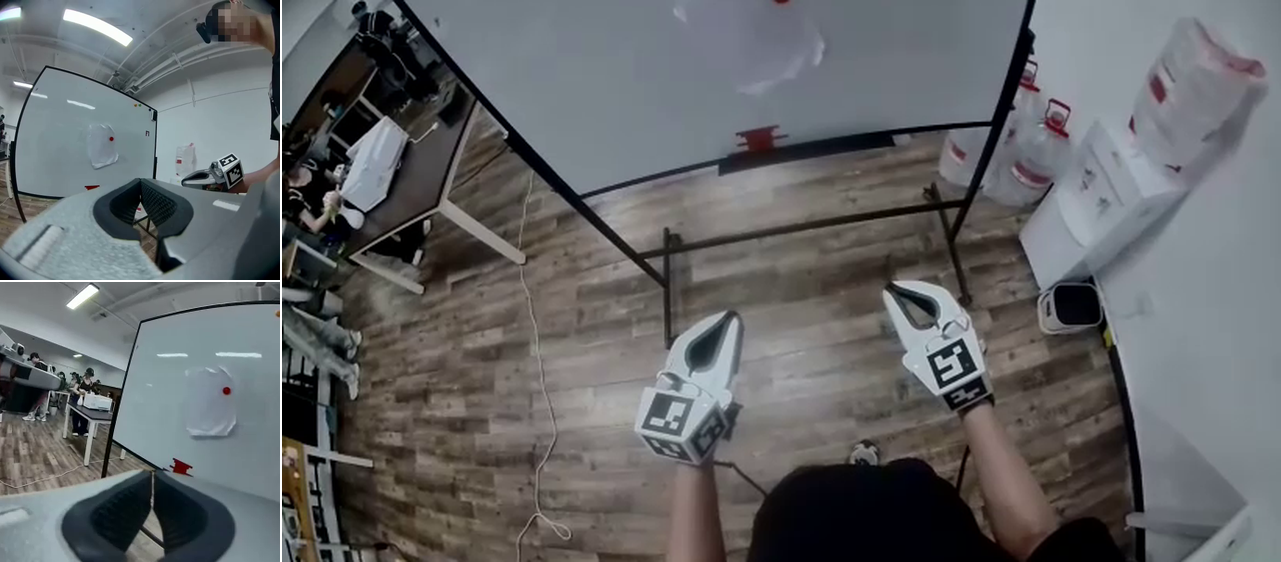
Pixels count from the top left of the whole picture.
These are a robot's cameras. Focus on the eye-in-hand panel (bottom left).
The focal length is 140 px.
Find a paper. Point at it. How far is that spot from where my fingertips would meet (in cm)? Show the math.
Where the fingertips would meet: at (145, 468), depth ≈ 10.7 cm
Paper: at (210, 408), depth ≈ 57.4 cm
Forward = object depth - fingertip depth = 57.4 - 10.7 = 46.7 cm
Right of the fingertips ≈ 25.1 cm
Down from the fingertips ≈ -2.6 cm
Distance = √(forward² + right² + down²) = √(46.7² + 25.1² + (-2.6)²) = 53.1 cm
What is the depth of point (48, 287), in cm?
292.6
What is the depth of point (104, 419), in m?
2.05
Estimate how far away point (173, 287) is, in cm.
253.3
